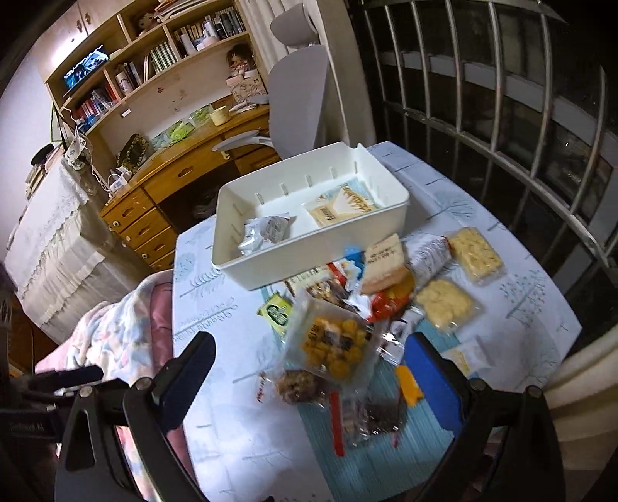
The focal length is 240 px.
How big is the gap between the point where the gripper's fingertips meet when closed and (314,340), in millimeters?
160

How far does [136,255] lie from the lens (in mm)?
1281

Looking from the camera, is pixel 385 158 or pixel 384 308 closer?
pixel 384 308

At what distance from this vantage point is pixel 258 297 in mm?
399

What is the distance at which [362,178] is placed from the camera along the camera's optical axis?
1.664ft

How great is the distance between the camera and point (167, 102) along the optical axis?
1.077m

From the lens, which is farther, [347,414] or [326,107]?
[326,107]

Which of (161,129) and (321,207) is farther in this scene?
(161,129)

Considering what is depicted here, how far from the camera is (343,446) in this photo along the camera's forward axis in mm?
221

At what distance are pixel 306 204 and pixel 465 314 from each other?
368 millimetres

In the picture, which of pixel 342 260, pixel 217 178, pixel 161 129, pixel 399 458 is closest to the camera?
pixel 399 458

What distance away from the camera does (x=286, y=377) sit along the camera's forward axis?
0.913 ft

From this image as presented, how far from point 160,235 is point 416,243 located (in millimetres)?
1389

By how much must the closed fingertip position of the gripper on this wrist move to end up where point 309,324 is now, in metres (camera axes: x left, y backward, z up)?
(0.002, -0.161, -0.037)

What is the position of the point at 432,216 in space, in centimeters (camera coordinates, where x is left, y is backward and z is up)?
(-23.3, -40.1, 9.3)

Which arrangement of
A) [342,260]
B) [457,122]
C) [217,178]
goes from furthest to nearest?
[217,178]
[457,122]
[342,260]

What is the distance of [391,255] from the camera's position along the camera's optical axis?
306 millimetres

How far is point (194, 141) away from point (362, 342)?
122.1 cm

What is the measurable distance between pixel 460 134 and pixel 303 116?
1.612 ft

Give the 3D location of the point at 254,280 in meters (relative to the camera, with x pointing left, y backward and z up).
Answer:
(0.091, -0.383, -0.024)

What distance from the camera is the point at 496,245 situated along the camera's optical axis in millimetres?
327

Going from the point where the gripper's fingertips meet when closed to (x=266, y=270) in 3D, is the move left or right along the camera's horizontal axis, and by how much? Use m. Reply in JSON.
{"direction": "left", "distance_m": 0.070}

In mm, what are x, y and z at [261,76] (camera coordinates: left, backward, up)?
(302, -1106, 1178)

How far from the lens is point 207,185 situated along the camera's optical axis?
5.201 feet

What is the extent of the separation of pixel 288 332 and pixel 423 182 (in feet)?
1.392

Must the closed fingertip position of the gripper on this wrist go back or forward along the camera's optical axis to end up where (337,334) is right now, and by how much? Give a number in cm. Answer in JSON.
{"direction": "forward", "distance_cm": 14.8}

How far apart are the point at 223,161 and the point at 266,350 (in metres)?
1.045
